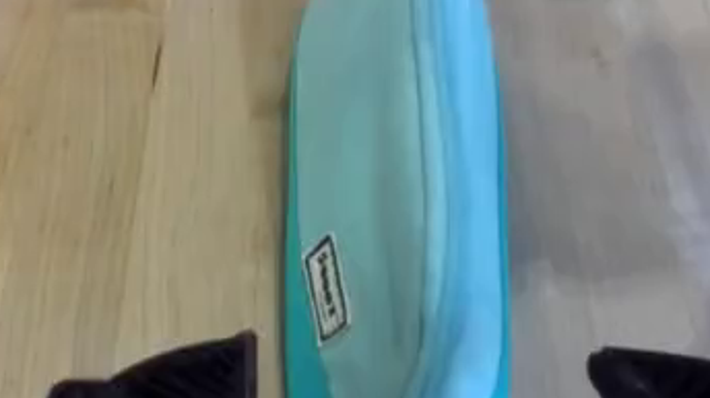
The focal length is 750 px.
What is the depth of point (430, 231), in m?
0.194
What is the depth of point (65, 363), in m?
0.275
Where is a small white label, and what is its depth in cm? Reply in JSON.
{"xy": [331, 304], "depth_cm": 23.0}
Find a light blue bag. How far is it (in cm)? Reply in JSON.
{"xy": [395, 300], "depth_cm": 20.2}
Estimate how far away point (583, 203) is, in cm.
32.1
